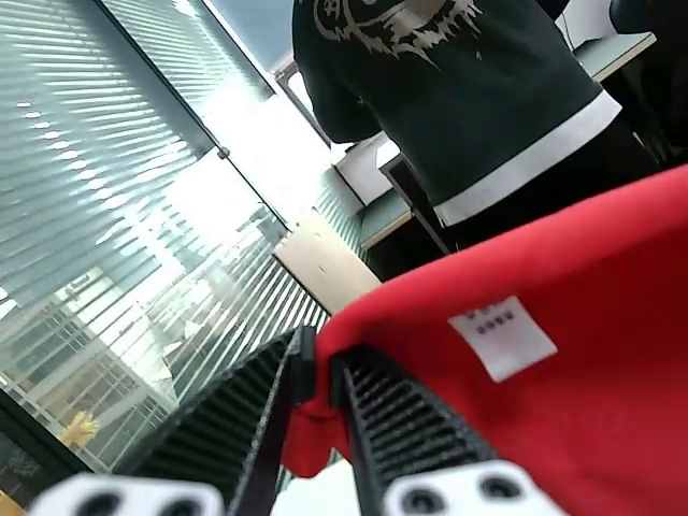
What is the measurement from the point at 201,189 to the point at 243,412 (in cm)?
144.4

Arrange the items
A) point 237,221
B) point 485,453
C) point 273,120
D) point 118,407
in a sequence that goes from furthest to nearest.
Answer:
point 273,120 > point 237,221 > point 118,407 > point 485,453

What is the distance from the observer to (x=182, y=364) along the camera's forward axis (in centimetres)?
100.5

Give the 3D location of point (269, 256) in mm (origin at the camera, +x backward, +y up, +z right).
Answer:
(-1528, 5, -235)

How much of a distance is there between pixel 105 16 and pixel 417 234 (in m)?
1.510

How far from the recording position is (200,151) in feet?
5.250

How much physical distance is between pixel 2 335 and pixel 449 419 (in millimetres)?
879

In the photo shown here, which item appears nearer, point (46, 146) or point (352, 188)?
point (46, 146)

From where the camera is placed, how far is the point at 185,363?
1.012 meters

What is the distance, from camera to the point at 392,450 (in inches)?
3.39

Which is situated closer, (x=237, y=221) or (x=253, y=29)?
(x=237, y=221)

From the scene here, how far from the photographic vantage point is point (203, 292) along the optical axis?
3.917 ft

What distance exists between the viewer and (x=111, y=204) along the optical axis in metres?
1.134

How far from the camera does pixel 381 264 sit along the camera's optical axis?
2.294 meters

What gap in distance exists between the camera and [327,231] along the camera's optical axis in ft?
6.370

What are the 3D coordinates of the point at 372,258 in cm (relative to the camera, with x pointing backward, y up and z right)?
(-227.7, -0.3, 13.4)

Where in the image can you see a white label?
(502, 337)

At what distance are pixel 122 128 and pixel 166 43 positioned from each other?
0.708 metres
